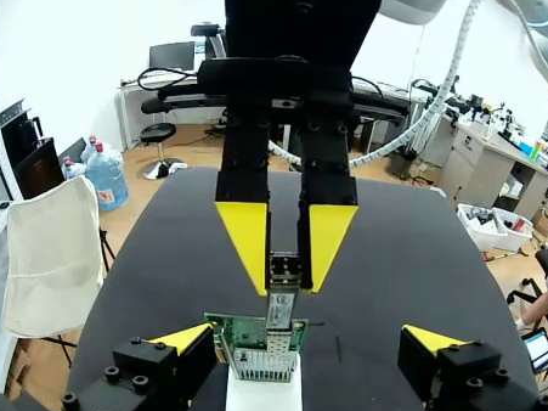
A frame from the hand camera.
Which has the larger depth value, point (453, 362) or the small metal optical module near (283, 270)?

the small metal optical module near (283, 270)

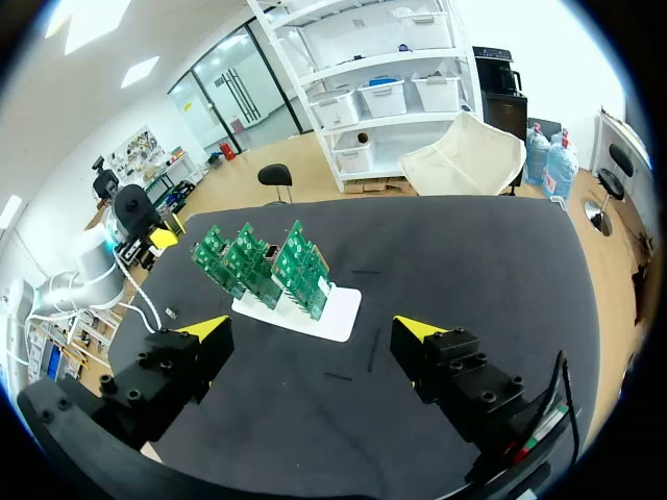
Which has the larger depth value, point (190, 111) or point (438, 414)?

point (190, 111)

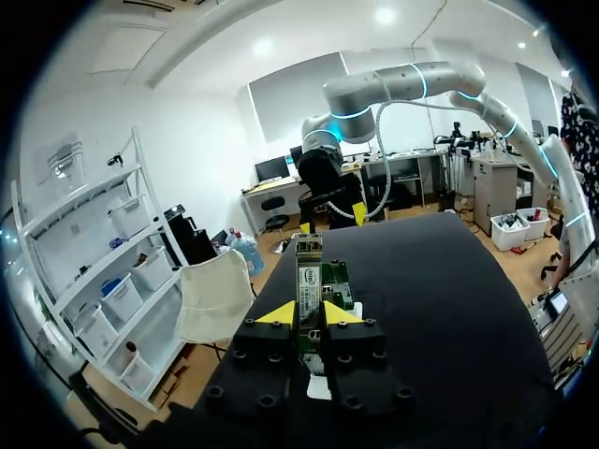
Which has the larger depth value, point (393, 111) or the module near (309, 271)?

point (393, 111)

